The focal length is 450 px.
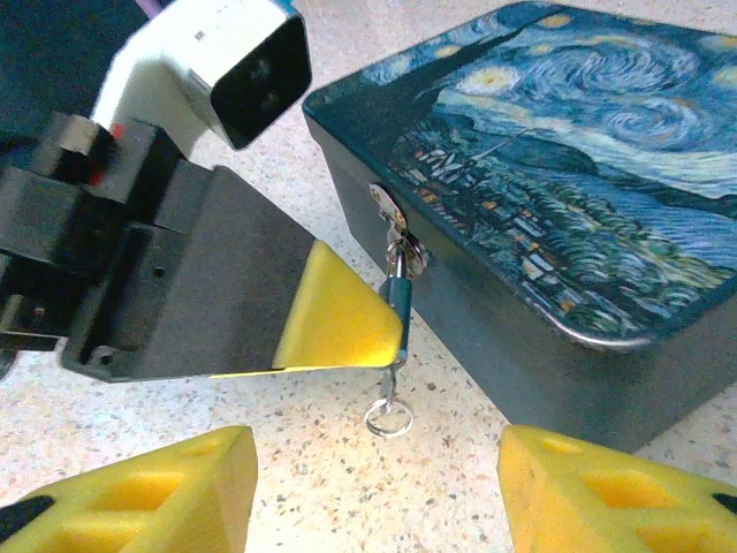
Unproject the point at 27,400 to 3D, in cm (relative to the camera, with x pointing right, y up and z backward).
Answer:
(-20.6, -7.2, -26.8)

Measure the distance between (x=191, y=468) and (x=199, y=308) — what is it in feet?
0.16

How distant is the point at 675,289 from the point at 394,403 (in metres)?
0.12

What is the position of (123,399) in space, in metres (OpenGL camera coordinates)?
(-0.134, -0.064, -0.242)

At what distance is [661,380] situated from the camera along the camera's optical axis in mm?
103

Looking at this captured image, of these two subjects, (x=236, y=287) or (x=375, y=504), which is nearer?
(x=236, y=287)

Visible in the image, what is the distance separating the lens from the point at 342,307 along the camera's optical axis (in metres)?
0.12

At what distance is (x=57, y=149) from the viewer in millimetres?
109

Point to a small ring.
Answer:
(390, 418)

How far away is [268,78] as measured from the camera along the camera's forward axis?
0.491ft

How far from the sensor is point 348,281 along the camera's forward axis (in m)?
0.12

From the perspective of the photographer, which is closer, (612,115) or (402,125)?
(612,115)

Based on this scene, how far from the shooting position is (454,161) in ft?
0.46

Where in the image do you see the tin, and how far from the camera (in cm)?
(553, 173), 12.4 cm

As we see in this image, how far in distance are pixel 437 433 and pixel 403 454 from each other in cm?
1.5

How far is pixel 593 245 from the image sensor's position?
0.341 ft

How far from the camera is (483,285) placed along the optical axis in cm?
11.7

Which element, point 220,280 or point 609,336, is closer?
point 609,336

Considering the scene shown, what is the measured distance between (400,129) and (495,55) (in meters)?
0.06
